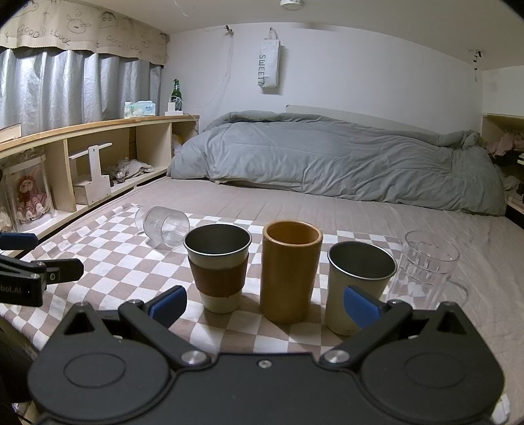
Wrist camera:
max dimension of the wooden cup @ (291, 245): 13.3 centimetres
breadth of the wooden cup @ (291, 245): 6.3 centimetres
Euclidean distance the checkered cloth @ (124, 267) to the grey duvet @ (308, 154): 94.4 centimetres
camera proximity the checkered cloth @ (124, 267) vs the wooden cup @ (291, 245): The wooden cup
